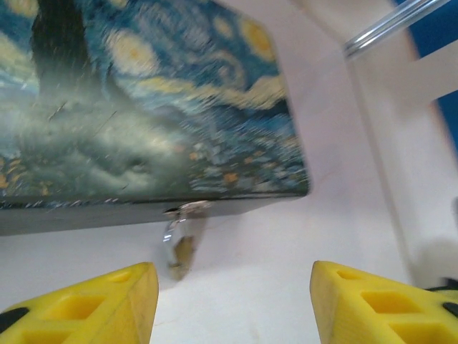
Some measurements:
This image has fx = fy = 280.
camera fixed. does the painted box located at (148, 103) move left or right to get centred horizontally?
Right.
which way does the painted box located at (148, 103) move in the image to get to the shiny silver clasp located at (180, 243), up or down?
Down.
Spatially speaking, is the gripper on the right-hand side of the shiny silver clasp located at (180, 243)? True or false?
True.
